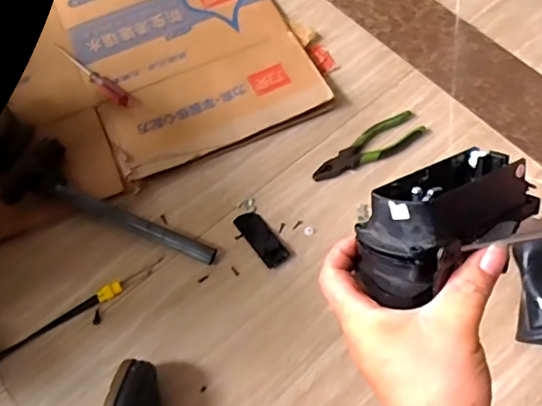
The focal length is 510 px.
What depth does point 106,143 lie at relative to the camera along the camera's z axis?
825mm

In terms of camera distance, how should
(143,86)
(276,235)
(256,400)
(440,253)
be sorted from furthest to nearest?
(143,86), (276,235), (256,400), (440,253)

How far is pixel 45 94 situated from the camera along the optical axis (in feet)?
2.840

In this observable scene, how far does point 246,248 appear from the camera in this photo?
755mm

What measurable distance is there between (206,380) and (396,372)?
0.463m

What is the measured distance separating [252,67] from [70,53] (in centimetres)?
32.9

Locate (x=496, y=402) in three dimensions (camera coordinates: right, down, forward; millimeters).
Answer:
(299, 265, 677)

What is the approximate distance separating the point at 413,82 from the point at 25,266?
0.698 m

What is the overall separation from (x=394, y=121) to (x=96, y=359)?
0.585 metres

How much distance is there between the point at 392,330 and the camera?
0.928 feet

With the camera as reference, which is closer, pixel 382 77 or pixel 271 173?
pixel 271 173

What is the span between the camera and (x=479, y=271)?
0.281m

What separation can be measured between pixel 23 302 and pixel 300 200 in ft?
1.414

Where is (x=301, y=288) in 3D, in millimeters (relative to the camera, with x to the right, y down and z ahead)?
(44, 122, 728)

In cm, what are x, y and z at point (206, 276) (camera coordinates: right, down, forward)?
(-9.3, 10.7, 74.2)

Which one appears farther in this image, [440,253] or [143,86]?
[143,86]

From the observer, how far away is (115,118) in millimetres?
846

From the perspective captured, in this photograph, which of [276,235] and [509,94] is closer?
[276,235]

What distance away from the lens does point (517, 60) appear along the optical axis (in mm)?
910

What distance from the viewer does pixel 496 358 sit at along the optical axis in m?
0.696

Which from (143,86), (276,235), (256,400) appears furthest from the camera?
(143,86)

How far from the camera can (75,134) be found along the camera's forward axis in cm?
83.2

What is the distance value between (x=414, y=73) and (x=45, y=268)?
26.99 inches
